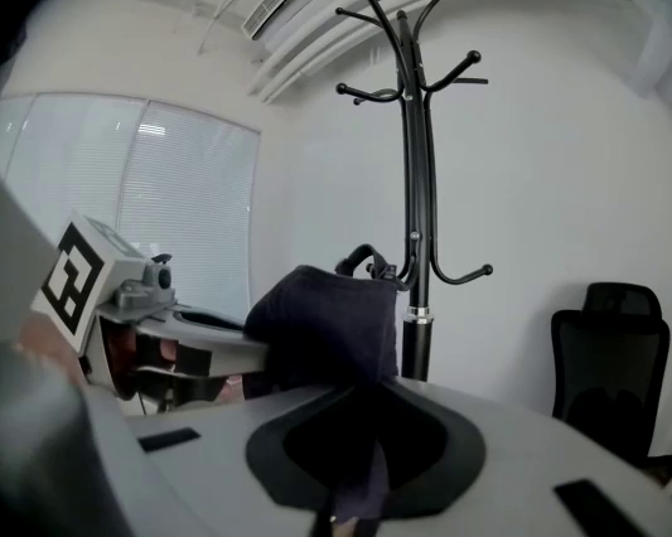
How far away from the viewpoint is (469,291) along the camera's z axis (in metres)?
0.719

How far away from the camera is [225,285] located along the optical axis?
1.546m

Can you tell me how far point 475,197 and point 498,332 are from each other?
61.7cm

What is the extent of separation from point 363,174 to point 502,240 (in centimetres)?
87.9

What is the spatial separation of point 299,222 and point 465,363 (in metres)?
1.524

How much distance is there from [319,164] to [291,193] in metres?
0.387

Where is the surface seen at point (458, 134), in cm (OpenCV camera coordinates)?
(57.8, -68.7, 72.4)

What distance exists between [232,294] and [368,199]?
1.348 metres

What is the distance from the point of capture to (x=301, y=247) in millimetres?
1563

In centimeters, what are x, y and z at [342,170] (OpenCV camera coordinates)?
(3.0, -68.7, 127.2)

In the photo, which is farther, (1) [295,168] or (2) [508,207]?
(1) [295,168]

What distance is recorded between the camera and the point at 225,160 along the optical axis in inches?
58.91

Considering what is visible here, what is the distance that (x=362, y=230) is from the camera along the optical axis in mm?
1150

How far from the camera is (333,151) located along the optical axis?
1343mm

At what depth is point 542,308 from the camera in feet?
1.603

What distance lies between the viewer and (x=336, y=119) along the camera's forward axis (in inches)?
53.01

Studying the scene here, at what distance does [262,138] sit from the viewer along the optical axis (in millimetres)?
1676

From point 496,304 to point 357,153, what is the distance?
47.72 inches

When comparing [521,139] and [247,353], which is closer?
[247,353]

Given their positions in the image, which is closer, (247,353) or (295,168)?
(247,353)

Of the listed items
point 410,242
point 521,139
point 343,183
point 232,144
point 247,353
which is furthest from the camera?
point 232,144

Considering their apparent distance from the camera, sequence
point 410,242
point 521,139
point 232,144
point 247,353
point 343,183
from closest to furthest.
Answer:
1. point 247,353
2. point 410,242
3. point 521,139
4. point 343,183
5. point 232,144

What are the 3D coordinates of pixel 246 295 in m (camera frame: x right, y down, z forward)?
(-0.805, 0.233, 1.654)
